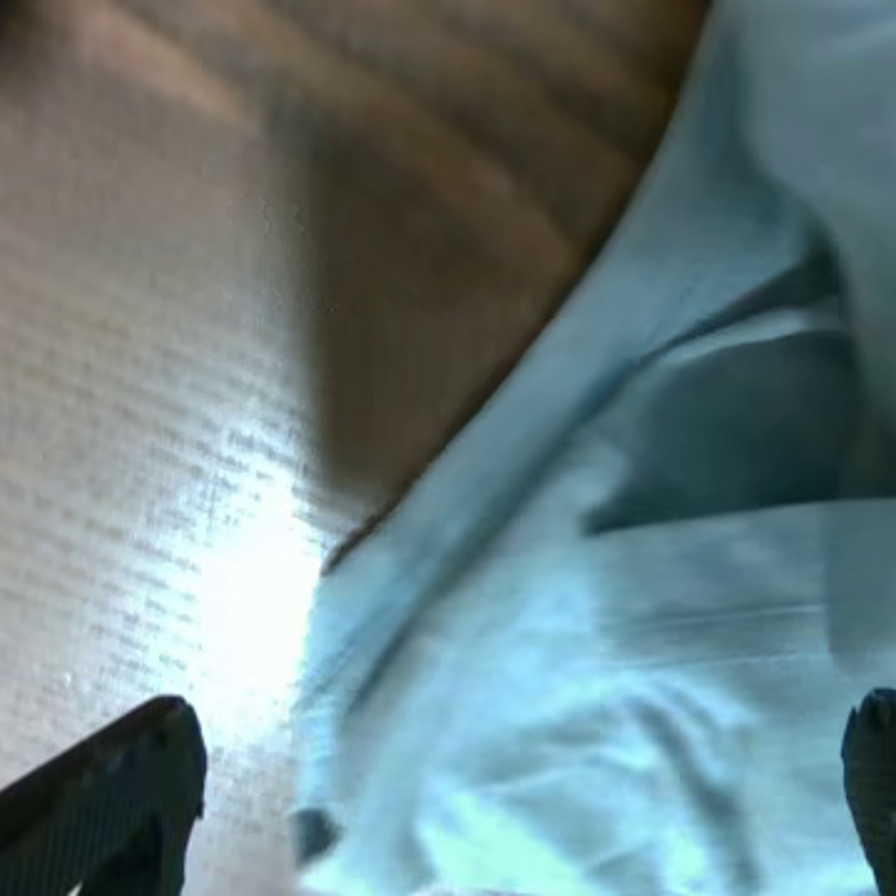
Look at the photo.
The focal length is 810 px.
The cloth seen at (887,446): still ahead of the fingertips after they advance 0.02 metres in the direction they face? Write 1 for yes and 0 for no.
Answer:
1
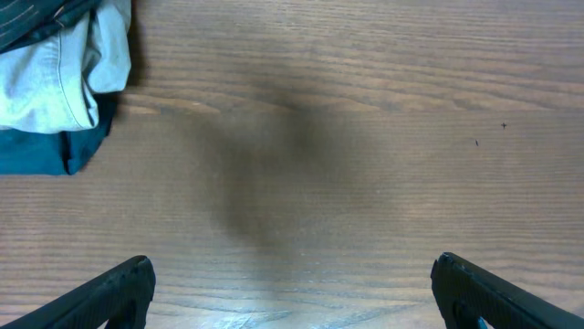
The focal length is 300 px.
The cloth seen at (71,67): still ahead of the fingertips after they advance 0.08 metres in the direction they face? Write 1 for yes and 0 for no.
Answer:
1
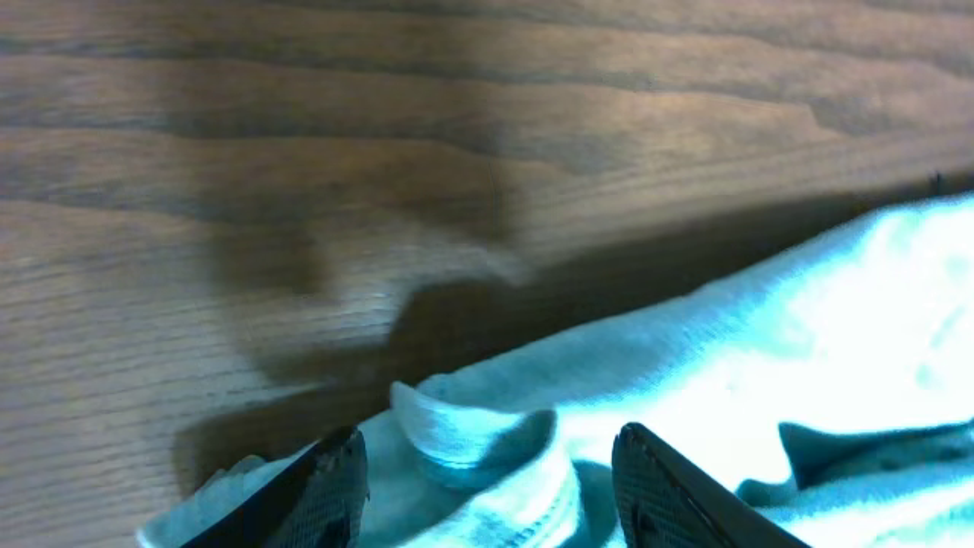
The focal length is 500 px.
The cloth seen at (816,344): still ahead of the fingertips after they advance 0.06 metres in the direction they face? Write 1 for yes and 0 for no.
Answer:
0
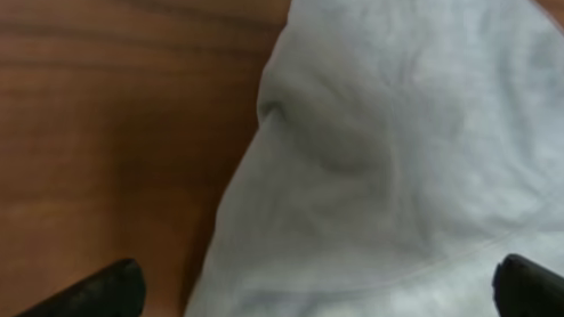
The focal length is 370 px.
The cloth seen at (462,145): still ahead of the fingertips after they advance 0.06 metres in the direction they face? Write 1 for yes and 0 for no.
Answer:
1
